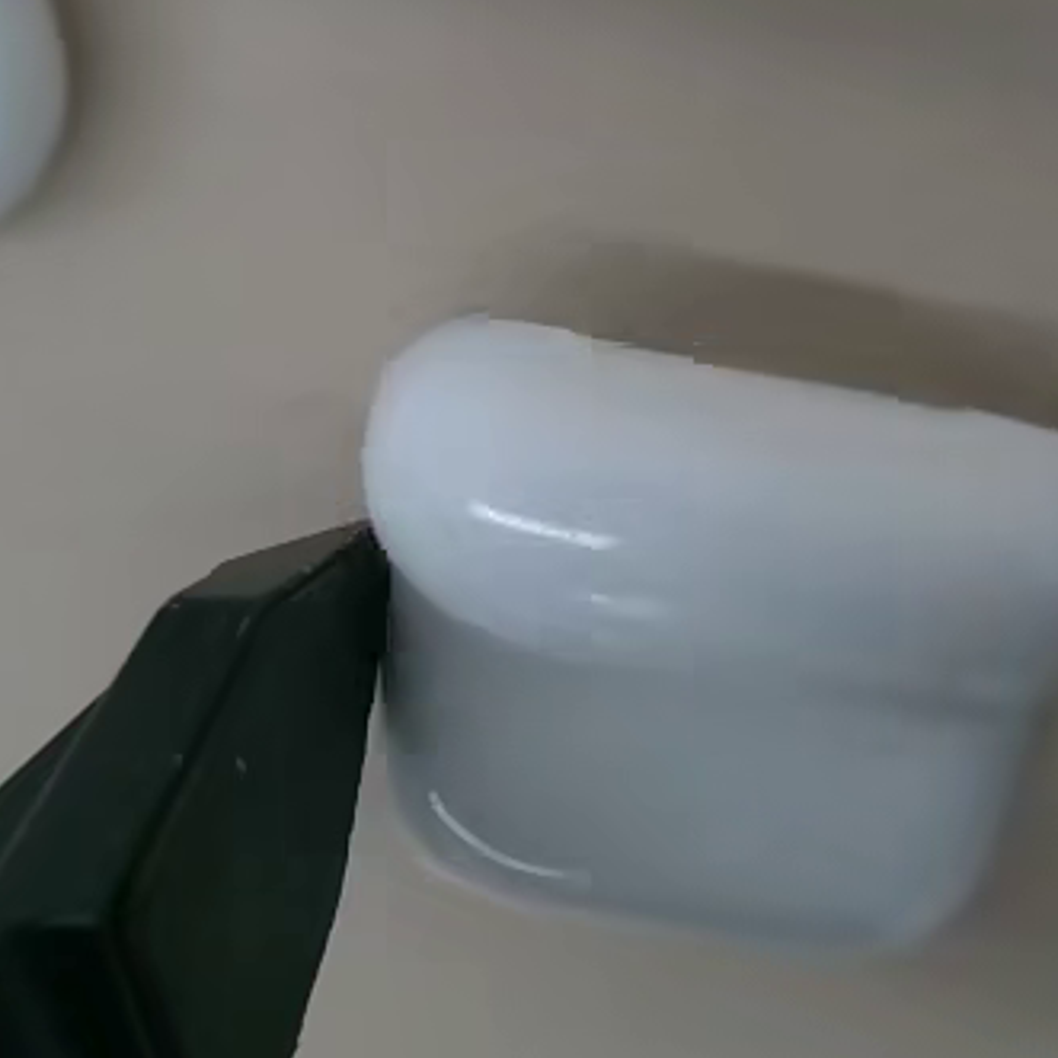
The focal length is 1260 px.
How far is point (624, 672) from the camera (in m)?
0.086
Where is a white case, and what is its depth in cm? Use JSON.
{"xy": [746, 663], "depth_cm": 8.3}
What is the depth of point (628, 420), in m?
0.080
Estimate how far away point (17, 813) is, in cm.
6.3
